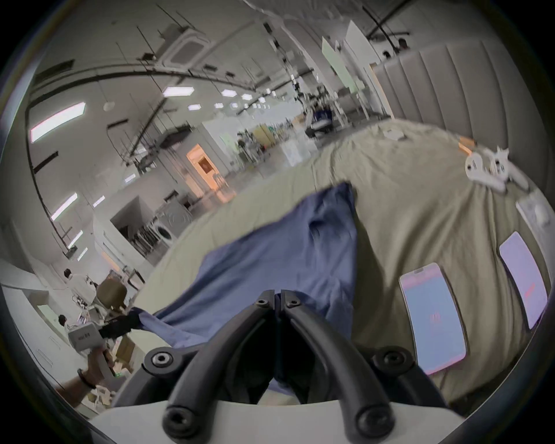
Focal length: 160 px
Question: depth from camera for point (x=159, y=161)
I need it in meters.
Answer: Approx. 6.39 m

Question: Is it more than 1 m from the camera to point (x=212, y=244)? (yes/no)
Answer: No

Question: Kindly provide the distance between point (x=249, y=181) and point (x=208, y=108). I need it in meters.
Answer: Approx. 5.40 m

Question: quick q: point (x=373, y=339) under 0.069 m from the cam? (yes/no)
Answer: No

Question: I'm wondering how far point (x=159, y=161) is from point (x=212, y=244). I need it in meters.
Answer: Approx. 8.48 m

